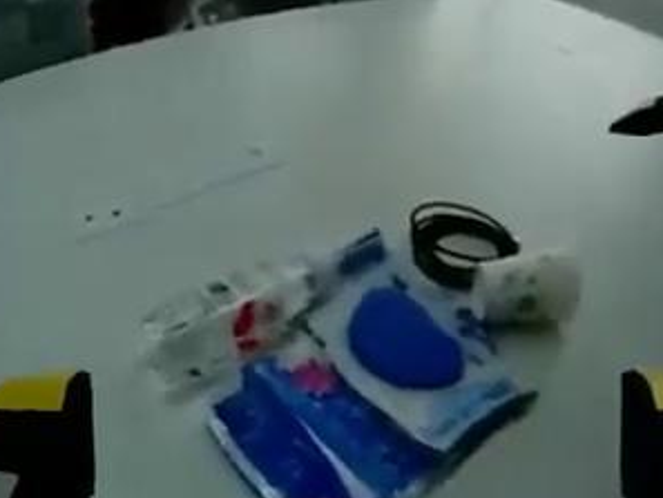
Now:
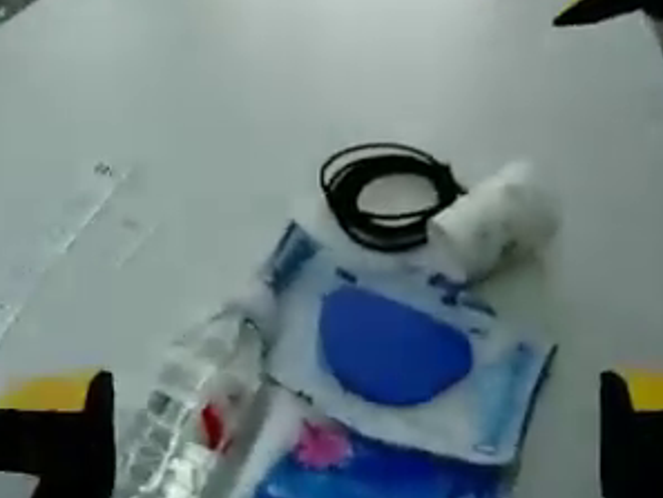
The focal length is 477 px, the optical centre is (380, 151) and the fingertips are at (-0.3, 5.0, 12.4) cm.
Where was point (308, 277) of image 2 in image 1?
[370, 272]
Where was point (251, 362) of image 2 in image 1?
[296, 297]
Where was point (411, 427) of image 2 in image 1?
[384, 395]
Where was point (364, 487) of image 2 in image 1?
[327, 417]
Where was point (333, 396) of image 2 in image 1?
[341, 351]
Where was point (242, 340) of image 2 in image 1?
[299, 281]
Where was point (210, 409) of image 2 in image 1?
[250, 306]
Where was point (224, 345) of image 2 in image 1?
[286, 277]
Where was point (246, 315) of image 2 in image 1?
[311, 273]
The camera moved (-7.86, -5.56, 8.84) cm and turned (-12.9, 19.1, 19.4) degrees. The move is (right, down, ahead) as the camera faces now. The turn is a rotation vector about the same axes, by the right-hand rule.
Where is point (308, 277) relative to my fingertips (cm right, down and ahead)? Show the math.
Same point in image 1: (370, 272)
Lens distortion: small
Without the rotation = (370, 272) rotated by (12.9, -19.1, -19.4) degrees = (234, 190)
Shift in y = 190 - 277 = -87 px
Pixels from centre = 190 - 151 = 39 px
Depth = (focal length * move down - pixels from centre * move ahead) / shift = (477 * (-5.56) - 39 * 8.84) / (-87) = (-2652.12 - 344.76) / (-87) = -2996.88 / (-87) = 34.4 cm
Right of the camera: about -5.4 cm
Down from the camera: about 9.4 cm
Offset = (right, down, depth) - fingertips = (-5.4, 9.4, 34.4) - (-0.3, 5.0, 12.4) = (-5.1, 4.4, 22.0) cm
Would the fingertips close on that exact spot? no
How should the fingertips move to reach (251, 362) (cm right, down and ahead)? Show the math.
Same point in image 1: (296, 297)
Lens distortion: too large to triangulate
Depth by eye: about 27.5 cm
Right of the camera: about -8.3 cm
Down from the camera: about 13.5 cm
Offset = (right, down, depth) - fingertips = (-8.3, 13.5, 27.5) - (-0.3, 5.0, 12.4) = (-8.0, 8.5, 15.1) cm
Would the fingertips close on that exact spot? no
